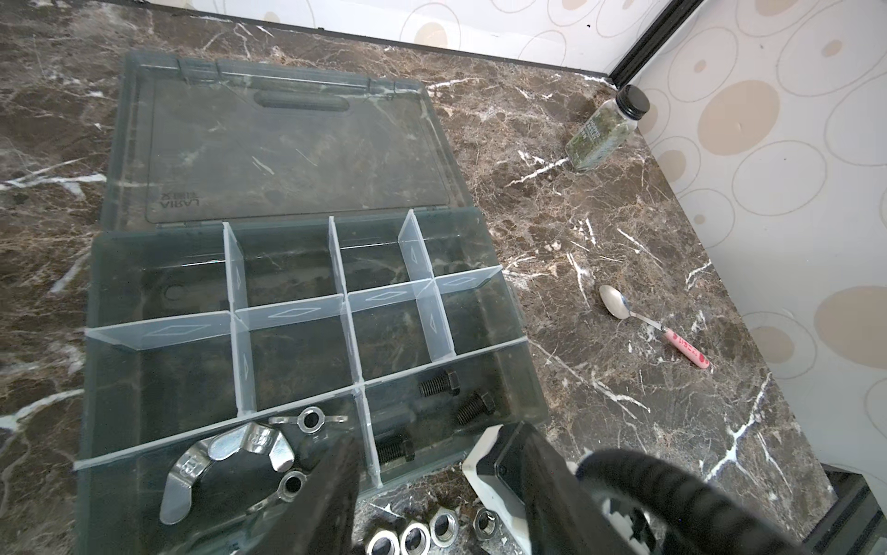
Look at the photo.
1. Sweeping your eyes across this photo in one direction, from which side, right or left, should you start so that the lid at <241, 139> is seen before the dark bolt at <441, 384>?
Left
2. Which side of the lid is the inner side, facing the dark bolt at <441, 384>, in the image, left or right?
Right
